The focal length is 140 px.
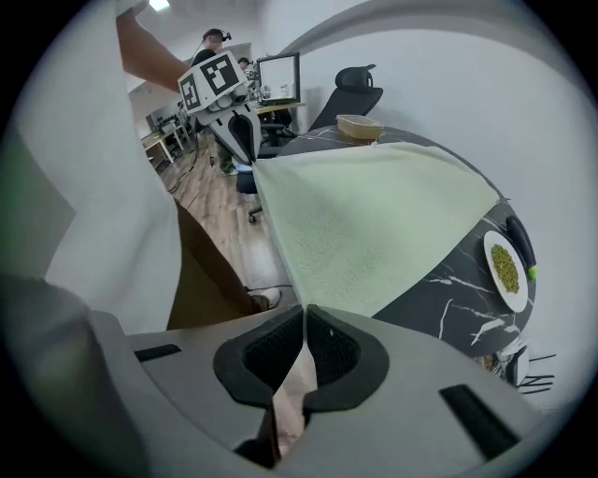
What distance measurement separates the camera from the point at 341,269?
13.6cm

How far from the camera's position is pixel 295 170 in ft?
0.789

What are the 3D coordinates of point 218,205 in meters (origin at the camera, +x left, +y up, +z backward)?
(0.913, 0.332, -1.347)

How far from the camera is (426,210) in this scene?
6.80 inches

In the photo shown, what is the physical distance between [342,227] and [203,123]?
10.24 inches

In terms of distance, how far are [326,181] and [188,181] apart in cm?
263.8

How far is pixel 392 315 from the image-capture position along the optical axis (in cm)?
11.2

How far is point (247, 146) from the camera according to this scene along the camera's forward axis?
23.8 cm

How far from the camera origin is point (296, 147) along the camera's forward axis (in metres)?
0.338

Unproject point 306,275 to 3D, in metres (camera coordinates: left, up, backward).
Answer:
(-0.002, -0.038, -0.133)

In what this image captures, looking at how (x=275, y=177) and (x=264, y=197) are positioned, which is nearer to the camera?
(x=264, y=197)

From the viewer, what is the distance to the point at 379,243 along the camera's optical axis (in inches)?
5.86

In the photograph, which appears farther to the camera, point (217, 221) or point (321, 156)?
point (217, 221)

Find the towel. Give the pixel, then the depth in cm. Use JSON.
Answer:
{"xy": [374, 215], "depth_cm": 17.0}

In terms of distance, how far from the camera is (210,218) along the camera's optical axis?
48.83 inches

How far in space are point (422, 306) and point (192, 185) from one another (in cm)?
255.2

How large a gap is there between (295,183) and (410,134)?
63.2cm
